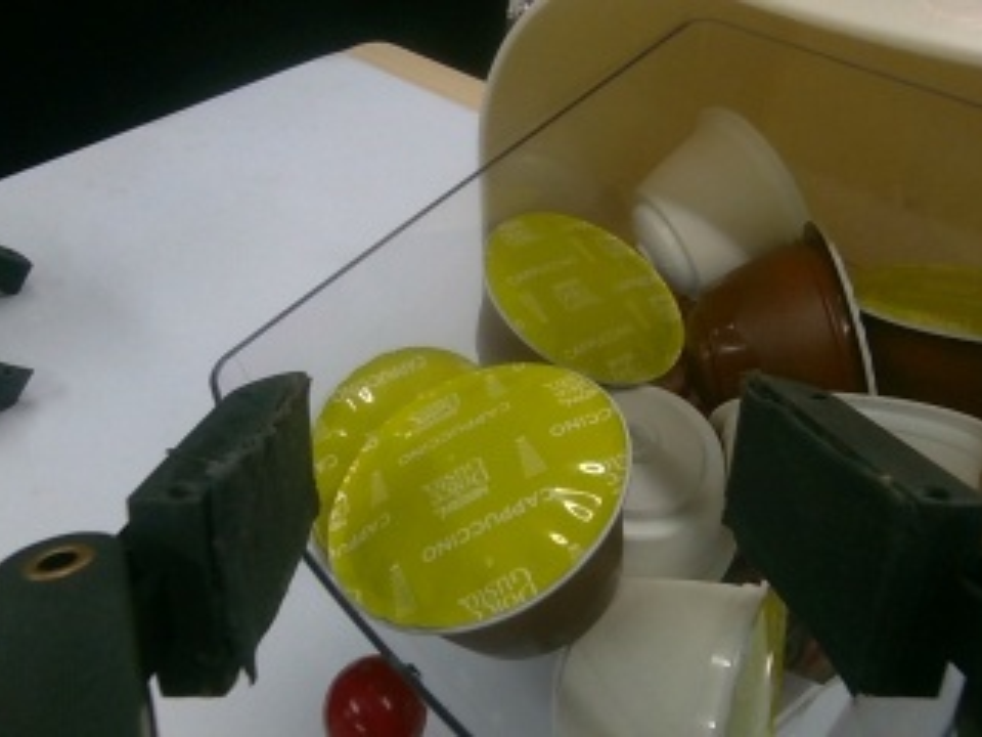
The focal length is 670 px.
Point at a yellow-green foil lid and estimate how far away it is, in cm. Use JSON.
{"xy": [483, 486], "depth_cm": 10.7}
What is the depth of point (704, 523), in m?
0.128
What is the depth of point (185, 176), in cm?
43.6
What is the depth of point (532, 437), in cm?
11.0
